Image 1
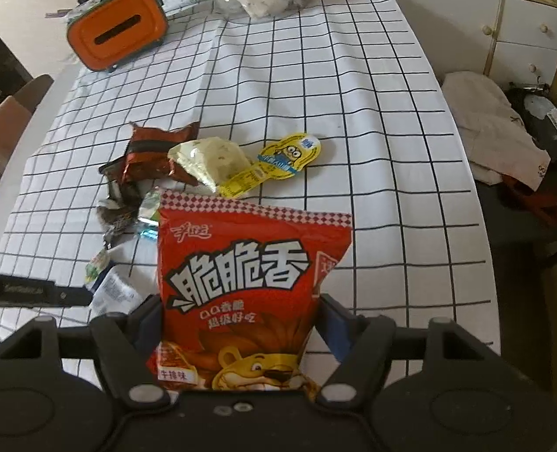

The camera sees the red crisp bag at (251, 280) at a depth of 0.120 meters.
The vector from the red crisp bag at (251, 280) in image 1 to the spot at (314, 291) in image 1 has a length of 0.024 meters.
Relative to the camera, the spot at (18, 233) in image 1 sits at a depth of 0.400 meters.
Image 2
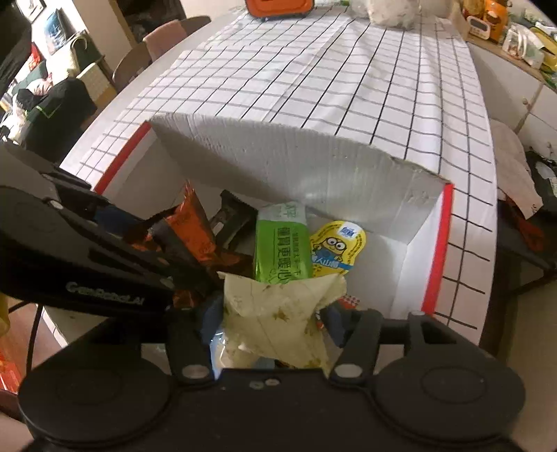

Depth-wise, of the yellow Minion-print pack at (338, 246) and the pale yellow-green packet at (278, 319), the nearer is the pale yellow-green packet.
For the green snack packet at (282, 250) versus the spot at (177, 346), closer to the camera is the spot at (177, 346).
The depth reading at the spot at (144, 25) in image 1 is 0.493 meters.
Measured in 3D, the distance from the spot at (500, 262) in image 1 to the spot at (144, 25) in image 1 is 0.836 meters.
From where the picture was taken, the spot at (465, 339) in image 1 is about 0.075 meters away.
